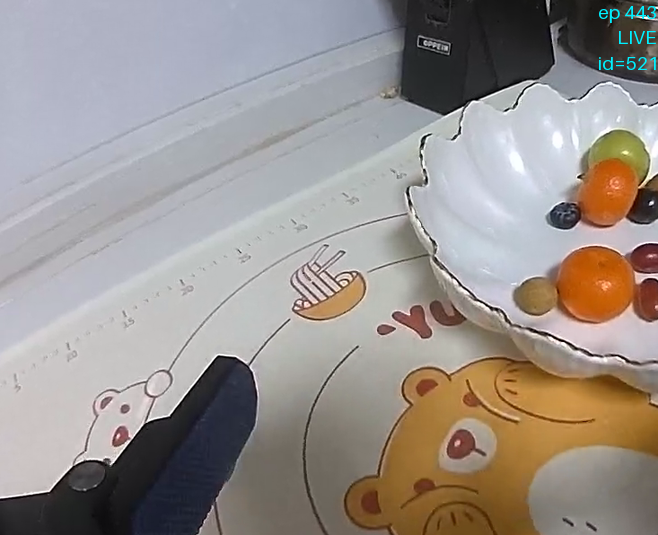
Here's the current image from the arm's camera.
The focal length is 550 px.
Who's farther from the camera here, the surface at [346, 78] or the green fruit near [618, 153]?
The surface at [346, 78].
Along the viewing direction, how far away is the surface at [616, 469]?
23.6 centimeters.
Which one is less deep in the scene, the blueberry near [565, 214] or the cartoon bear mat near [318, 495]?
The cartoon bear mat.
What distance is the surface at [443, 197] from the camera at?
34.7 centimeters.
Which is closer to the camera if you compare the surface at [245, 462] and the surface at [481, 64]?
The surface at [245, 462].
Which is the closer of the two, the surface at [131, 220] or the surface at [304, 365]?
The surface at [304, 365].
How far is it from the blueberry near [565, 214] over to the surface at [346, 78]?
28.5 centimeters.
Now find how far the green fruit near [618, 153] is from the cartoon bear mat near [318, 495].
30.6 centimeters.
